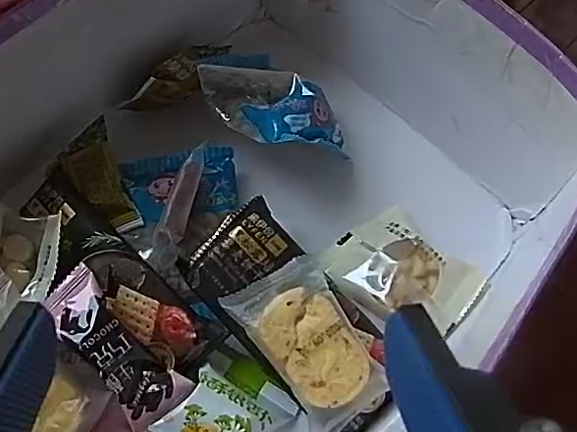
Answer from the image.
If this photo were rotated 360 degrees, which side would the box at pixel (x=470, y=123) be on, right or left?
right
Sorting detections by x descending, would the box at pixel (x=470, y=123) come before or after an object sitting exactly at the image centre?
before
